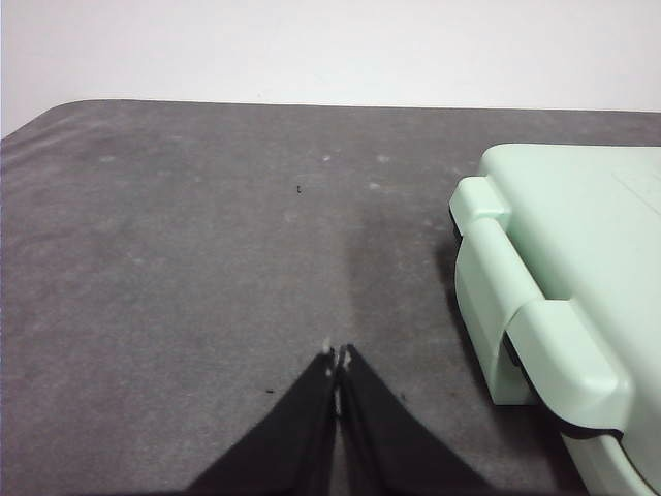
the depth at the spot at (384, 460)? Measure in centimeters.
7.2cm.

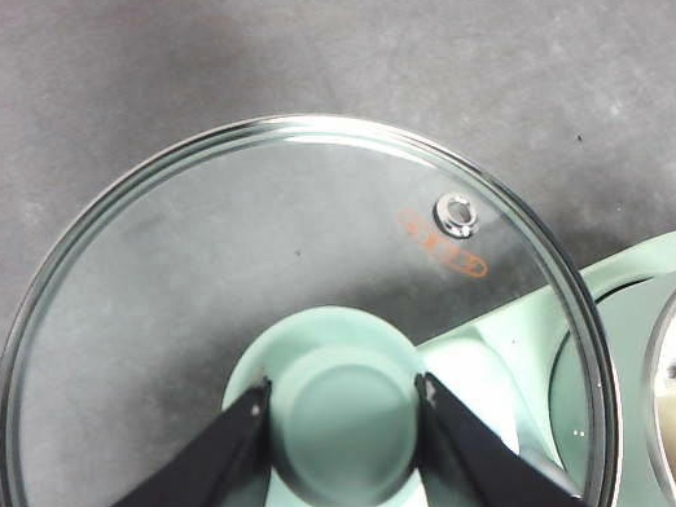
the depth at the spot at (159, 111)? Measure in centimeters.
39.4cm.

